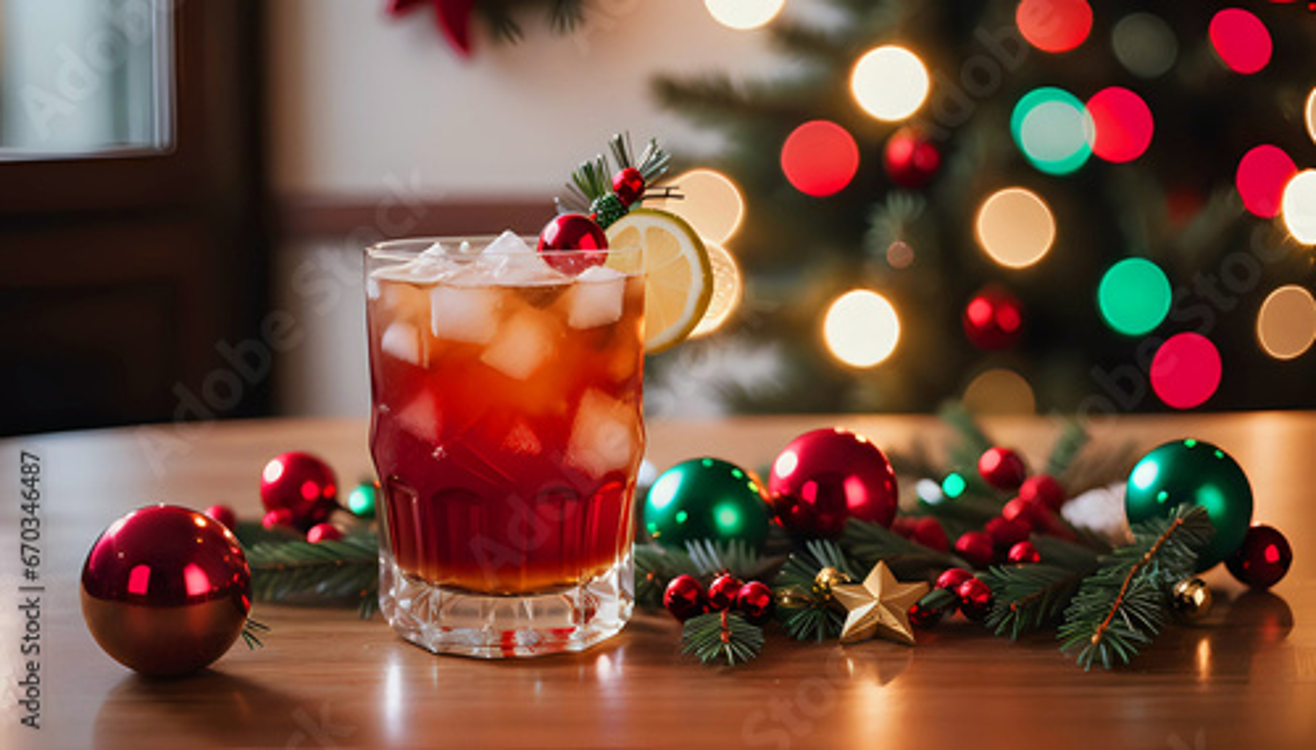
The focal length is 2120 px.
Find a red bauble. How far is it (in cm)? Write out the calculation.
Pixel: (167, 590)
Edge pixels: (88, 627), (240, 553)
Apparent span = sqrt((240 - 88)**2 + (627 - 553)**2) = 169 px
Physical span ~ 5.0 cm
Distance from the camera = focal length * physical span / apparent span = 2120 * 5.0 / 169 = 62.7 cm
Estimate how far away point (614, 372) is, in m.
0.69
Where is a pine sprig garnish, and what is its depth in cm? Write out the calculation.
Pixel: (1133, 588)
Edge pixels: (1077, 659), (1201, 509)
Apparent span = sqrt((1201 - 1077)**2 + (659 - 509)**2) = 195 px
Physical span ~ 6.1 cm
Distance from the camera = focal length * physical span / apparent span = 2120 * 6.1 / 195 = 66.3 cm
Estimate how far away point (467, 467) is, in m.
0.68
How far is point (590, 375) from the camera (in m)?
0.68
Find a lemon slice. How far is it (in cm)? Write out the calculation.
Pixel: (667, 275)
Edge pixels: (651, 209), (683, 340)
Apparent span = sqrt((683 - 651)**2 + (340 - 209)**2) = 135 px
Physical span ~ 4.5 cm
Distance from the camera = focal length * physical span / apparent span = 2120 * 4.5 / 135 = 70.7 cm
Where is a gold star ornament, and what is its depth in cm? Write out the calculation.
Pixel: (877, 606)
Edge pixels: (846, 617), (925, 593)
Apparent span = sqrt((925 - 846)**2 + (617 - 593)**2) = 83 px
Physical span ~ 2.6 cm
Distance from the camera = focal length * physical span / apparent span = 2120 * 2.6 / 83 = 66.4 cm
